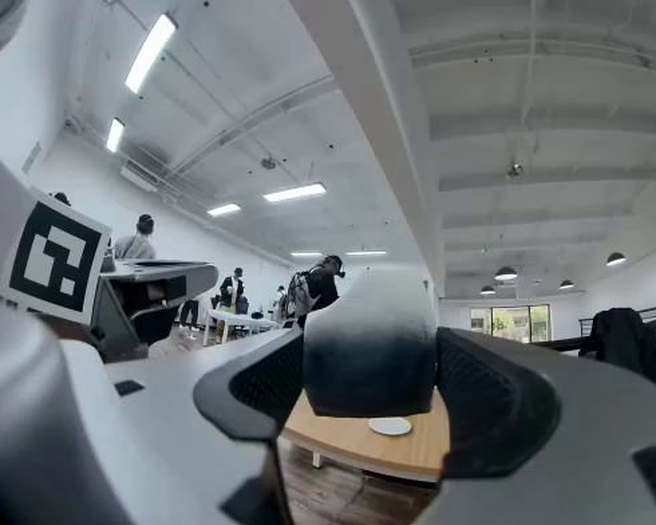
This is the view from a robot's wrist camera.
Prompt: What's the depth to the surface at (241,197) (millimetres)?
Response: 5688

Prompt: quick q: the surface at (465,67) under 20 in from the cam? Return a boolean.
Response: False

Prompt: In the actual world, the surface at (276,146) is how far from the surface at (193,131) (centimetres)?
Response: 157.5

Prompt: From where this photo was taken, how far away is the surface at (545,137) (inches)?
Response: 63.8

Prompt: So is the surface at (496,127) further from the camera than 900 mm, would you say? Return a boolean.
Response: True

